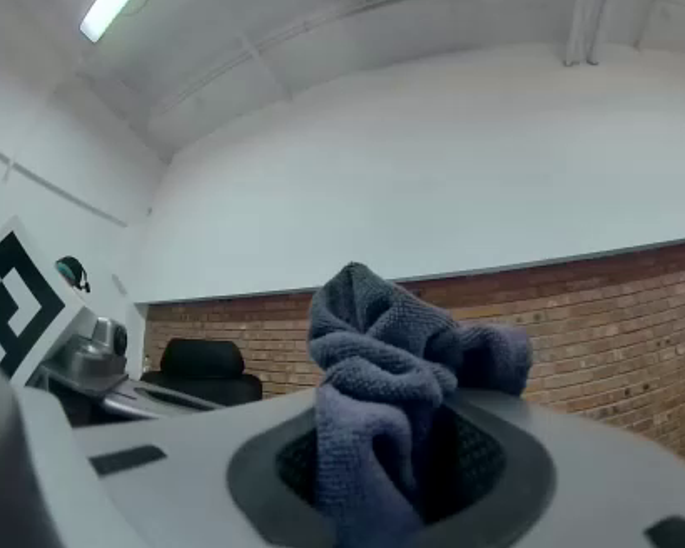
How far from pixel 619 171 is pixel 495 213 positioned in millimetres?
732

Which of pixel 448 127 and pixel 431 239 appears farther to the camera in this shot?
pixel 448 127

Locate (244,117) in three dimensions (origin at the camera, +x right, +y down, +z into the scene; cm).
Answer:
(-99.9, -146.4, 217.9)

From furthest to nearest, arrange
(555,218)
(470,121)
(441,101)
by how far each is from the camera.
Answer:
(441,101), (470,121), (555,218)

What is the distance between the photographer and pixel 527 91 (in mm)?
1026

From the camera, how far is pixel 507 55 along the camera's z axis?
114.6 centimetres

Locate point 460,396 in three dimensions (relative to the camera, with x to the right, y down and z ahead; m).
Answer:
(0.041, 0.046, 0.080)

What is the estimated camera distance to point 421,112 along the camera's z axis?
1.30 metres

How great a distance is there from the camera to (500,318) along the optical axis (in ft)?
3.21

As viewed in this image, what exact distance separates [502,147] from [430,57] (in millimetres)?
1074

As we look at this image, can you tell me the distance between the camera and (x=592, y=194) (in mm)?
770

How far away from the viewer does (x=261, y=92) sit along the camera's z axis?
1.96 metres

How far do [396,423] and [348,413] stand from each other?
0.60 inches

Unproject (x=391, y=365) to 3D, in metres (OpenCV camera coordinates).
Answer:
(0.015, 0.030, 0.081)

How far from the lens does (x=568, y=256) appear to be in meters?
0.79

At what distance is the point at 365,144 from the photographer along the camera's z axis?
4.621 ft

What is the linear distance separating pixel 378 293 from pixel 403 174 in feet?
4.24

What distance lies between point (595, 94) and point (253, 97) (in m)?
2.69

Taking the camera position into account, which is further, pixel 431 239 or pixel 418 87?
pixel 418 87

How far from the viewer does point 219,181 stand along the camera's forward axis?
1993mm

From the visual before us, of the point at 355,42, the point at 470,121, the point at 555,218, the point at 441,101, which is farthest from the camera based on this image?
the point at 355,42

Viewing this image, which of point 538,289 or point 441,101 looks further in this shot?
point 441,101

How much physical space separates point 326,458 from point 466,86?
6.091 ft
